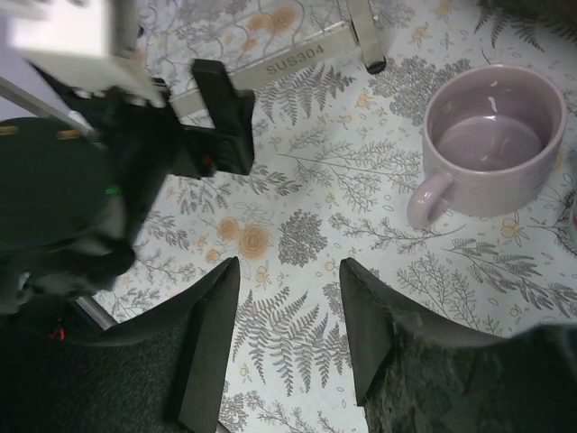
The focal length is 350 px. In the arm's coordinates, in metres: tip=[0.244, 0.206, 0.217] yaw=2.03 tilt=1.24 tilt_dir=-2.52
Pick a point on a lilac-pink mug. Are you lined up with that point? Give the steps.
Lilac-pink mug: pixel (493, 126)
Going straight down, the gripper lands at: (388, 307)
Gap right in the image ~ 0.112 m
Gap up in the image ~ 0.160 m
Image right, in the arm's axes = (cos(yaw), sin(yaw)) = (cos(2.03), sin(2.03)) = (-0.443, 0.896)
Image up, in the arm's axes = (-sin(yaw), cos(yaw)) = (-0.896, -0.443)
Move = gap right * image right + gap up * image up = 0.112 * (-0.443, 0.896) + 0.160 * (-0.896, -0.443) = (-0.193, 0.029) m
Goal = tip + move = (0.244, 0.206) + (-0.193, 0.029) = (0.051, 0.235) m
Length of the move = sqrt((-0.193)**2 + 0.029**2) = 0.195 m
Lined up (within 0.02 m)? 0.195 >= 0.02, so no
